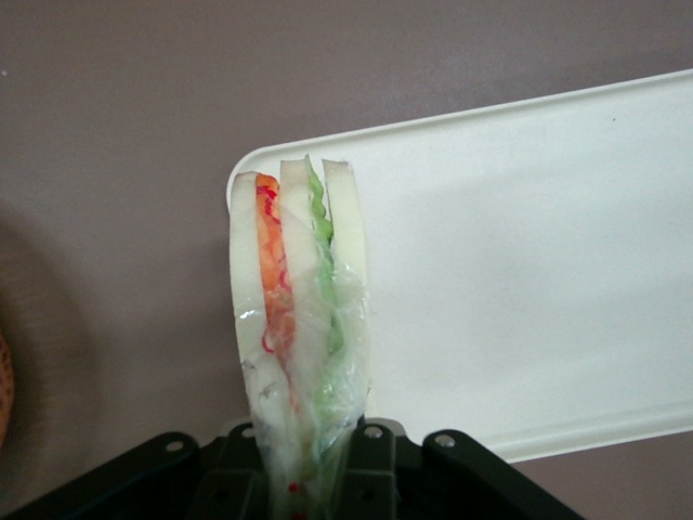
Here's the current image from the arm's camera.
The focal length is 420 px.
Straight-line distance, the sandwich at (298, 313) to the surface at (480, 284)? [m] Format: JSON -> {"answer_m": 0.221}
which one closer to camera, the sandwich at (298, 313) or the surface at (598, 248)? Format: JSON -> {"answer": "sandwich at (298, 313)"}
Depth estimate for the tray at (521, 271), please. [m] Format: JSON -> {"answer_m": 0.314}
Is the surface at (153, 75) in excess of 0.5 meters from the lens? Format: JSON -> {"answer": false}
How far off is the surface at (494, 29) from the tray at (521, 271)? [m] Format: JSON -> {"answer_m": 0.174}
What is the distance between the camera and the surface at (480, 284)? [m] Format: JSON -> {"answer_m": 0.315}
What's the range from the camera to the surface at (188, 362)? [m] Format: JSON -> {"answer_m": 0.320}
